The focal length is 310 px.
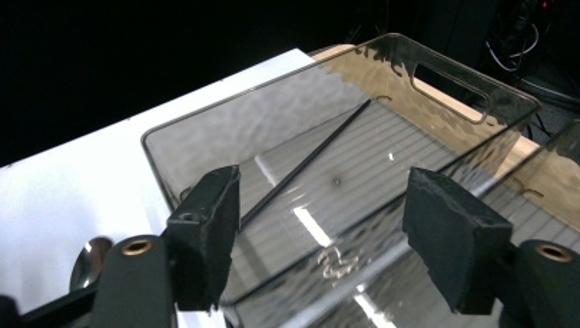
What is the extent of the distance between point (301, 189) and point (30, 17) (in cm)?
65.2

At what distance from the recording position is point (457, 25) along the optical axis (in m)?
1.074

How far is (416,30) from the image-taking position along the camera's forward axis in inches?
47.61

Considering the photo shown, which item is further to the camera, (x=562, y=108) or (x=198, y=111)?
(x=562, y=108)

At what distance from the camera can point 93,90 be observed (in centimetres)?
71.6

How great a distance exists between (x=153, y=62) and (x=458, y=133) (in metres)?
0.728

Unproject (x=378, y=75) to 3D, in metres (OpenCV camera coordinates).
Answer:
(0.098, -0.098, 0.343)

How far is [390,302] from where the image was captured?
0.210 m

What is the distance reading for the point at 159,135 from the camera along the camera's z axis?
0.794 feet

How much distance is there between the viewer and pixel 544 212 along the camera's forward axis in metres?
0.245

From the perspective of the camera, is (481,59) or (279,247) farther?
(481,59)

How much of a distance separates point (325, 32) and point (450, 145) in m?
0.952

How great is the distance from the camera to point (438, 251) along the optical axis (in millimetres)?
82

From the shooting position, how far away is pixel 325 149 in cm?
31.0

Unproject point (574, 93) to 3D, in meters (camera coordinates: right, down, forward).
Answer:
(1.106, -0.273, 1.195)

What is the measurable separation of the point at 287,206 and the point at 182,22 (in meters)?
0.688

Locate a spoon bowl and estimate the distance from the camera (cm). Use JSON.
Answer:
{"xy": [89, 259], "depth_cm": 22.8}

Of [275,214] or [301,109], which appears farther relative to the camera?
[301,109]

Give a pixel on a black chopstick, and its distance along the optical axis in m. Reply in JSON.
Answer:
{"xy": [311, 156], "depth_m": 0.303}
